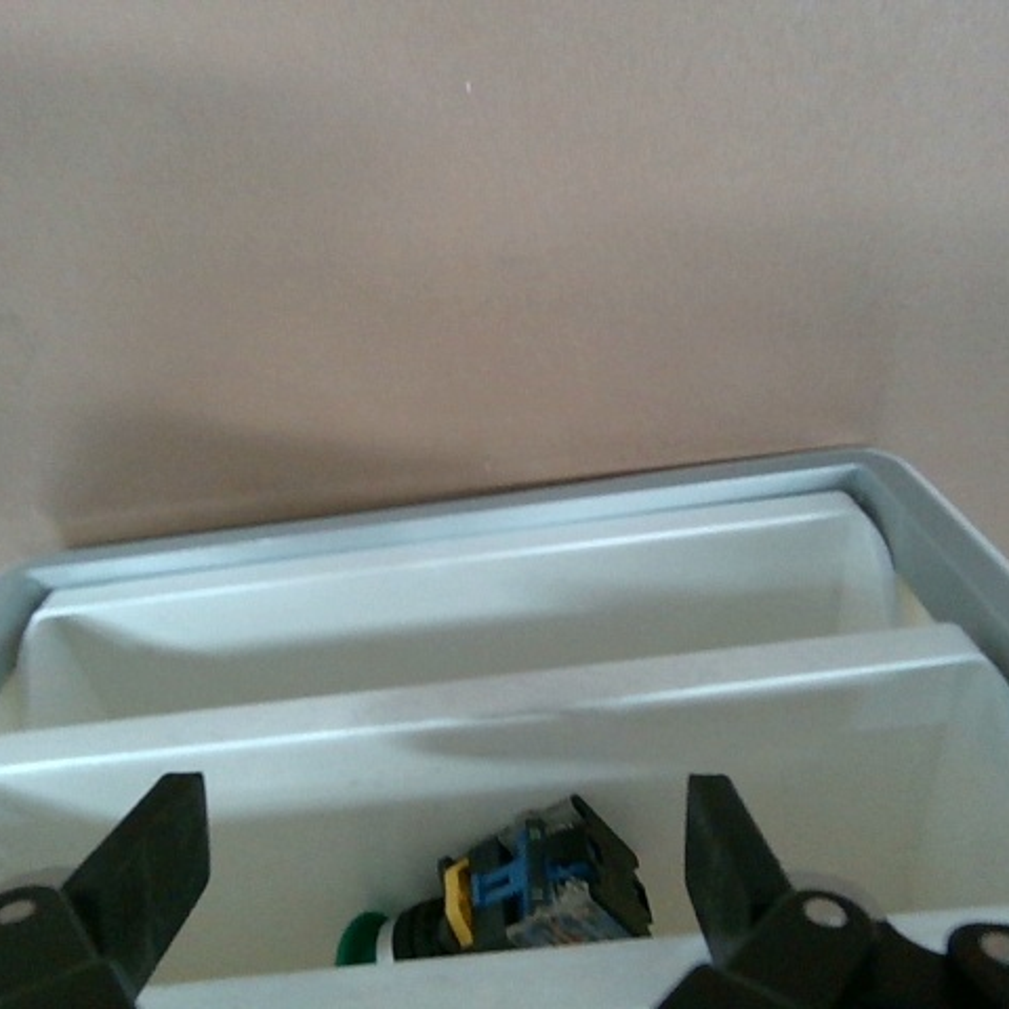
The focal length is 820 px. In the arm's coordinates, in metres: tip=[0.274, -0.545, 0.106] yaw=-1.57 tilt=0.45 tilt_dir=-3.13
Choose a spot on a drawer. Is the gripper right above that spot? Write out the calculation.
Drawer: pixel (452, 715)
Going straight down, the gripper lands at: (451, 738)
Offset right in the image ≈ 0.000 m
Offset up in the image ≈ 0.006 m
Image right, in the arm's axes = (cos(yaw), sin(yaw)) = (cos(-1.57), sin(-1.57)) = (0.001, -1.000)
Image up, in the arm's axes = (-sin(yaw), cos(yaw)) = (1.000, 0.001)
Move = offset right × image right + offset up × image up = 0.000 × (0.001, -1.000) + 0.006 × (1.000, 0.001) = (0.006, 0.000) m
Target = tip + move = (0.274, -0.545) + (0.006, 0.000) = (0.280, -0.545) m
Distance to move = √(0.006² + 0.000²) = 0.006 m
Lined up (within 0.02 m)? 0.006 < 0.02, so yes
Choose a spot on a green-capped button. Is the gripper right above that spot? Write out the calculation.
Green-capped button: pixel (522, 900)
Going straight down, the gripper lands at: (451, 738)
Offset right in the image ≈ 0.015 m
Offset up in the image ≈ -0.041 m
Image right, in the arm's axes = (cos(yaw), sin(yaw)) = (cos(-1.57), sin(-1.57)) = (0.001, -1.000)
Image up, in the arm's axes = (-sin(yaw), cos(yaw)) = (1.000, 0.001)
Move = offset right × image right + offset up × image up = 0.015 × (0.001, -1.000) + (-0.041) × (1.000, 0.001) = (-0.041, -0.015) m
Target = tip + move = (0.274, -0.545) + (-0.041, -0.015) = (0.233, -0.560) m
Distance to move = √((-0.041)² + (-0.015)²) = 0.044 m
Lined up (within 0.02 m)? 0.044 ≥ 0.02, so no
